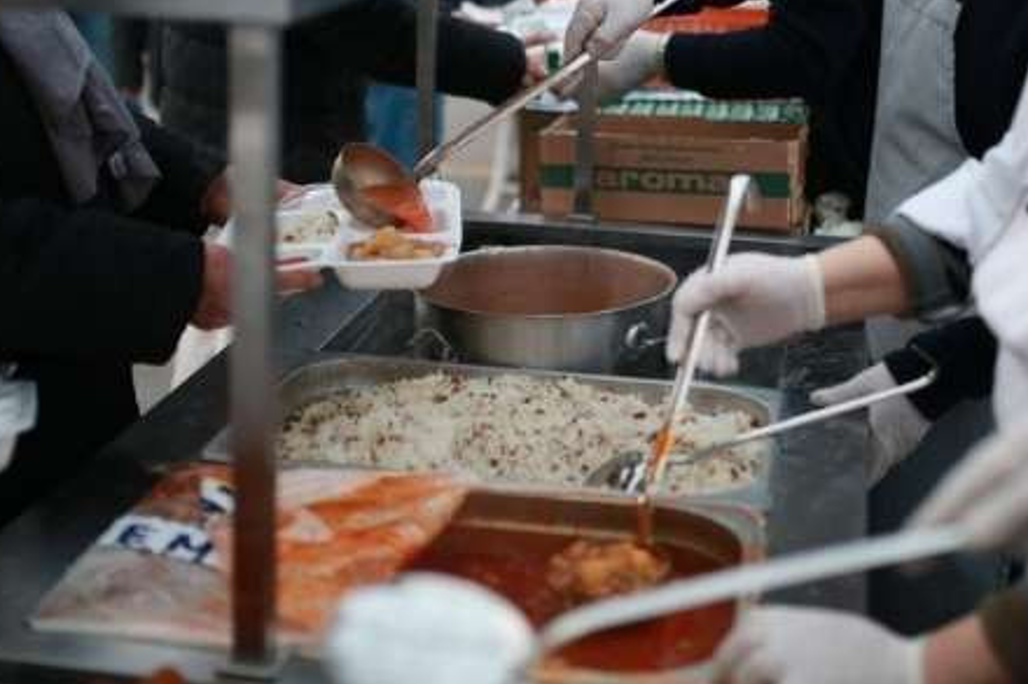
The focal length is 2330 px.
Operator: Tell me the distance from the viewpoint to the metal food tray at 643,388. Roughly is fine.
Robot: About 7ft
Operator: Find the depth of the serving spoon at 396,176. Roughly is fine.
Robot: About 7ft
